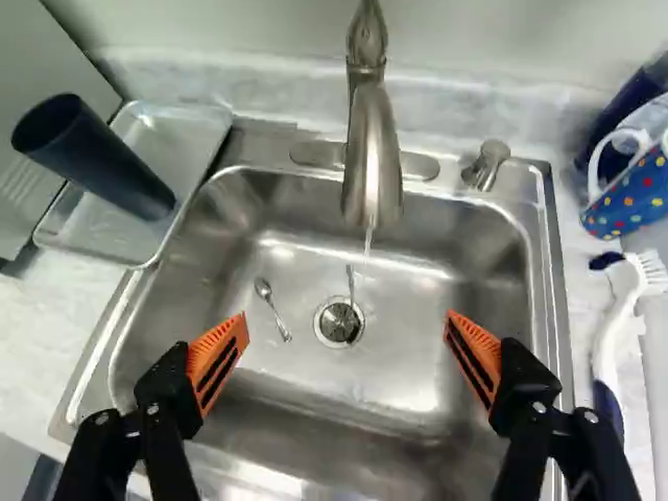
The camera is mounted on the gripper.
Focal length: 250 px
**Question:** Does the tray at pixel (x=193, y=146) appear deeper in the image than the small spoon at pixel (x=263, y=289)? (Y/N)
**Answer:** N

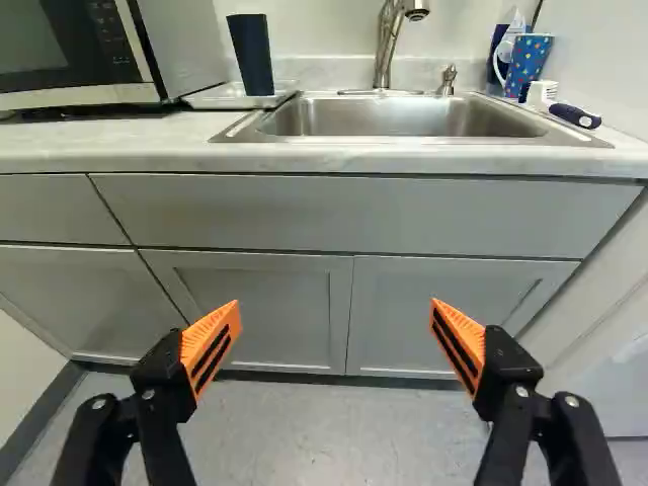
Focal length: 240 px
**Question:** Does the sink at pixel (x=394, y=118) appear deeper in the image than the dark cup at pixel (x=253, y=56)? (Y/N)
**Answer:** Y

